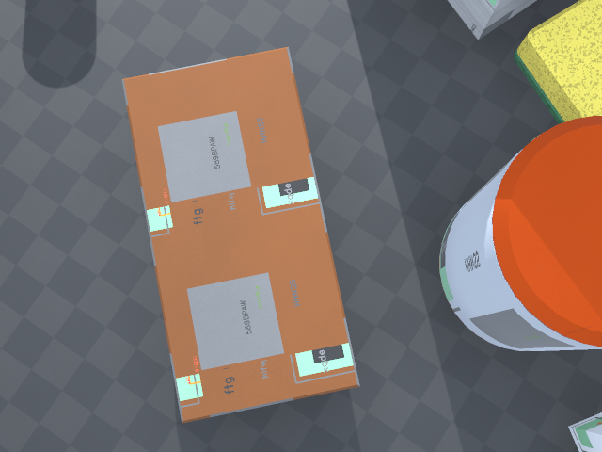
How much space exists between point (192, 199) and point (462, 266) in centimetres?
10.4

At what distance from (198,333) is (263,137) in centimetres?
7.2

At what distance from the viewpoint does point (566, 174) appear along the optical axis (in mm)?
253

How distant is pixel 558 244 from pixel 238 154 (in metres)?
0.11

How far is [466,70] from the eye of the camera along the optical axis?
37.4 centimetres

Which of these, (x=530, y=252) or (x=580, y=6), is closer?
(x=530, y=252)

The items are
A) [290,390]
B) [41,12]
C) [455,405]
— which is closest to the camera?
[290,390]

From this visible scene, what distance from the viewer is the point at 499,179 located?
0.26 m

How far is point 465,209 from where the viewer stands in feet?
1.06

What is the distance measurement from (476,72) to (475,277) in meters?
0.12

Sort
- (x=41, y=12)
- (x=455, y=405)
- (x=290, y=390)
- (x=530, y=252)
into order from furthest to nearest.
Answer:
(x=41, y=12) → (x=455, y=405) → (x=290, y=390) → (x=530, y=252)

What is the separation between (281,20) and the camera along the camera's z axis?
1.240 ft

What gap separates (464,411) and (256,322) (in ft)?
0.40

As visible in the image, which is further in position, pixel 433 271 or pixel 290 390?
pixel 433 271

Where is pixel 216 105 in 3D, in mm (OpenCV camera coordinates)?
(-30, -43, 289)

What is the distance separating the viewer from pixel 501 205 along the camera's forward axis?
0.25 metres

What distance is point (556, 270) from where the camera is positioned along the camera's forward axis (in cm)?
24.8

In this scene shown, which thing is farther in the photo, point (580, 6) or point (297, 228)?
point (580, 6)

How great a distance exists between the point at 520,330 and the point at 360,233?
0.10 m

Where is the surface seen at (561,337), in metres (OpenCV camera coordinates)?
(0.082, 0.035, 0.254)

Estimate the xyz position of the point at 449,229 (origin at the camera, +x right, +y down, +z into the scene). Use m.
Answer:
(0.064, 0.001, 0.347)

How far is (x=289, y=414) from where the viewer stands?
1.144ft

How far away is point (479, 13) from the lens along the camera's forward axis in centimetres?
35.7
